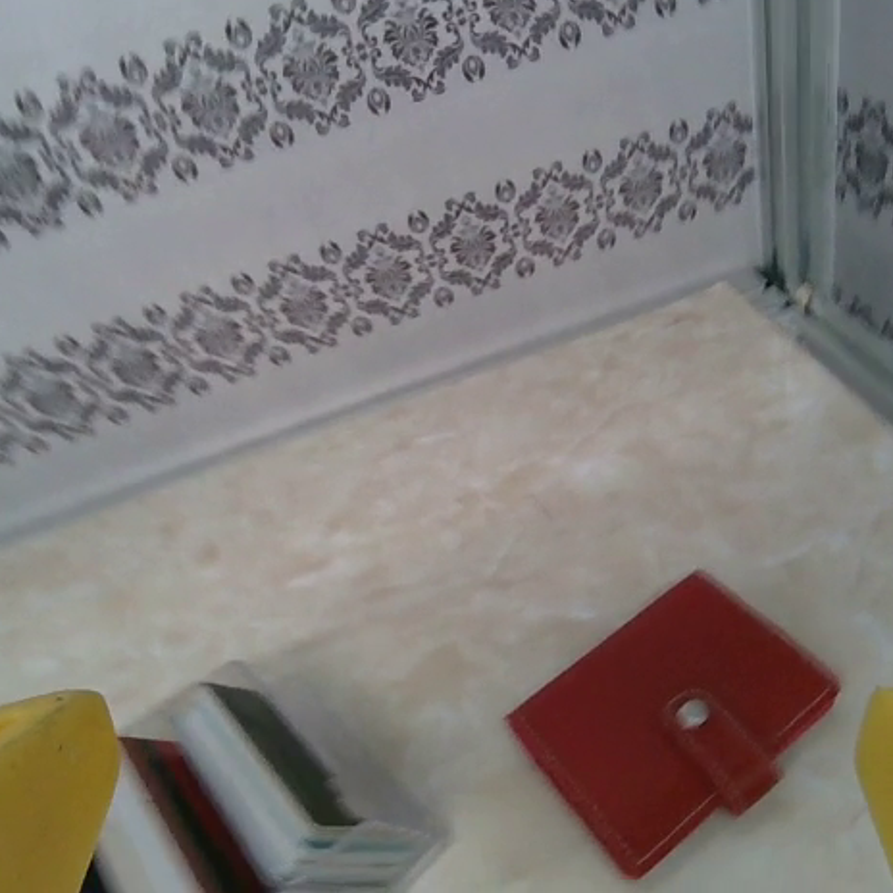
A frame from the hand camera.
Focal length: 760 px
- Is the card holder at (678, 743) rightward of where the gripper currently is?
- Yes
- Which way to the point at (280, 790) from the tool tip, left or right?
- To bring the tool in line with the point at (280, 790), nudge it left.
- Distance the end effector must still advance to draw level with the point at (280, 790)?
- Counting only the direction the gripper points, the point at (280, 790) is ahead of the jaw tips by 10.9 cm.
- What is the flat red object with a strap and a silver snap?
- It looks like a small wallet or card holder.
- For the gripper to line up with the card holder at (678, 743), what vertical move in the tool frame is needed?
- For the arm to point straight at the card holder at (678, 743), its up/down shift in the gripper's own frame is 14.4 cm down.
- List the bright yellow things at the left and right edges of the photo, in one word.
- Fingers
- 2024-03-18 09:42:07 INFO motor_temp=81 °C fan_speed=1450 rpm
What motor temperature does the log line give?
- The log line gives a motor temperature of 81 °C.
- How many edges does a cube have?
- A cube has 12 edges.
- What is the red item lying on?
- The red item is lying on a beige surface with a marbled pattern.
